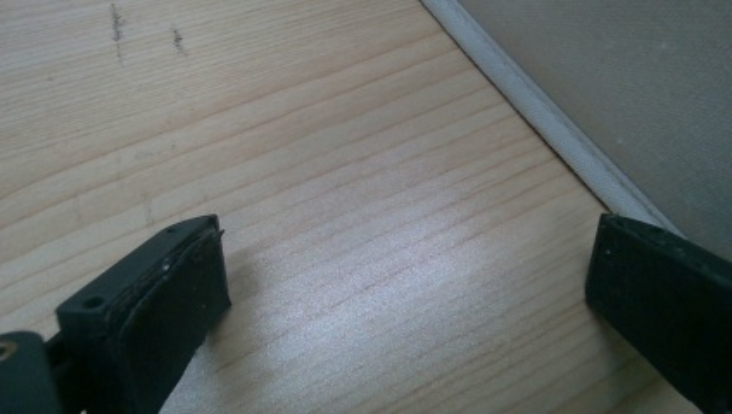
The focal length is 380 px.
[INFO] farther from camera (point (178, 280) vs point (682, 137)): point (682, 137)
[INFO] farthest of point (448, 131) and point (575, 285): point (448, 131)
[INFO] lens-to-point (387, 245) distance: 0.111 m
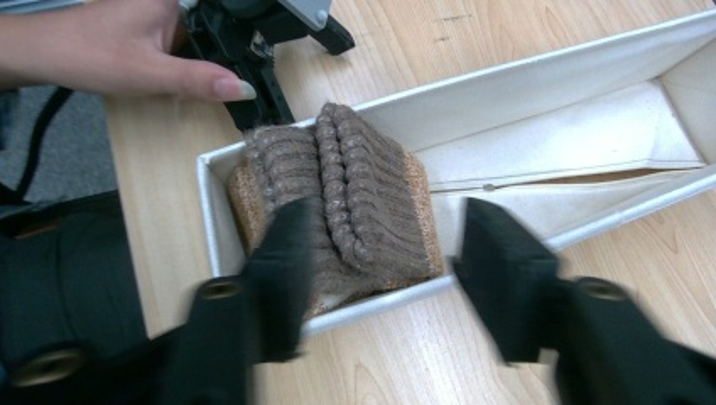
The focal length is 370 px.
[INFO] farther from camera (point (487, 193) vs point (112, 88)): point (487, 193)
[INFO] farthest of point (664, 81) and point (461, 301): point (664, 81)
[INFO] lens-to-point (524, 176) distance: 0.294 m
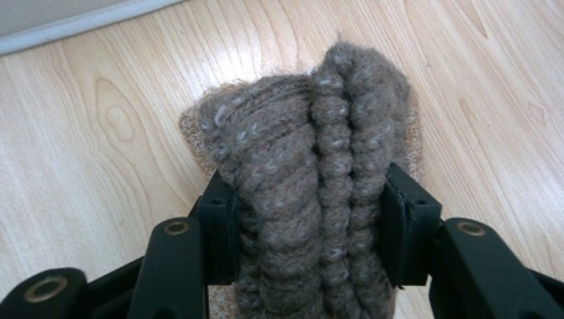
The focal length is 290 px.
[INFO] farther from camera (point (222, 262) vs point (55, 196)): point (55, 196)
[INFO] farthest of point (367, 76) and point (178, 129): point (178, 129)
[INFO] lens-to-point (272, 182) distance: 0.075 m
